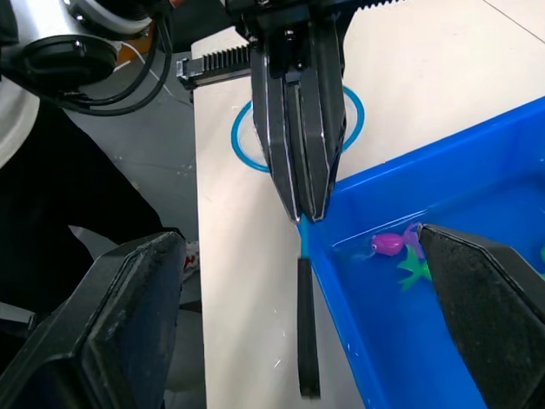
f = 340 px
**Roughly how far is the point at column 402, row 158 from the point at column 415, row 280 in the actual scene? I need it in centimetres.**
8.6 cm

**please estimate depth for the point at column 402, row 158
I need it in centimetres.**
23.0 cm

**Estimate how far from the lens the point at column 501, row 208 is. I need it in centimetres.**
25.3 cm

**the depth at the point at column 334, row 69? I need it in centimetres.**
13.1 cm

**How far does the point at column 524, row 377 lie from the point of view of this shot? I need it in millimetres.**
61 mm

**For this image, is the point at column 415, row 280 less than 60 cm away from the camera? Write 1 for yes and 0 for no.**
1

